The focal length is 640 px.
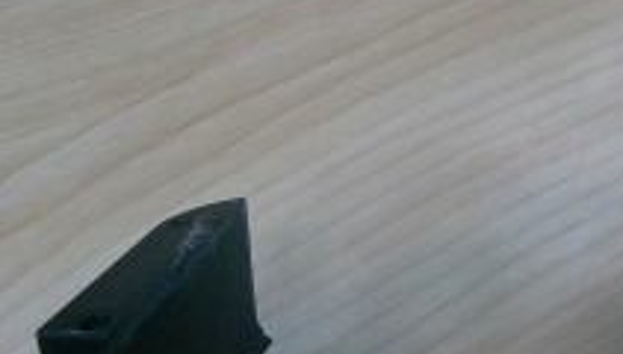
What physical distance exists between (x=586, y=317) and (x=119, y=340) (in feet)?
0.264

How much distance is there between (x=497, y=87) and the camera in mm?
141

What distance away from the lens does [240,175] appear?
0.454 ft

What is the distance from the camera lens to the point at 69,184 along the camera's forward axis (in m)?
0.144

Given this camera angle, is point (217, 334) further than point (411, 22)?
No

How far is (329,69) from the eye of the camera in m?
0.151

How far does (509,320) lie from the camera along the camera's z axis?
111mm

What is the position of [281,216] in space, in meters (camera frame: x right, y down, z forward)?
(-0.005, 0.008, 0.131)

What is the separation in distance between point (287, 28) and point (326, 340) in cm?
8.0

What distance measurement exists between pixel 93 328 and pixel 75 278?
0.220ft

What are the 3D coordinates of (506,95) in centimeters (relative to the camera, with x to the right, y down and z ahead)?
(4.4, -1.8, 13.9)

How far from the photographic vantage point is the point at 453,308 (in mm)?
114

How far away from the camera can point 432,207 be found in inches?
4.98

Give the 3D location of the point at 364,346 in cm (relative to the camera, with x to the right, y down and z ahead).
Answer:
(1.0, 3.0, 11.3)

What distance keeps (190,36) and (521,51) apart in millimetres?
79

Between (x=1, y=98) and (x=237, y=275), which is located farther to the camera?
(x=1, y=98)

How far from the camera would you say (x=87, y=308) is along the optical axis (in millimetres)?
73

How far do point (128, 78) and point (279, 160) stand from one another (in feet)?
0.146

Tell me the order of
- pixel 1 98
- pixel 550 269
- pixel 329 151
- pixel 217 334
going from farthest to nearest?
1. pixel 1 98
2. pixel 329 151
3. pixel 550 269
4. pixel 217 334

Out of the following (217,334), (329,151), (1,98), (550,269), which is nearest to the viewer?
(217,334)

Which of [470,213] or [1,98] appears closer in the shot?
[470,213]

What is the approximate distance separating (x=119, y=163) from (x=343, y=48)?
56 millimetres

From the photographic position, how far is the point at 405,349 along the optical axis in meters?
0.112
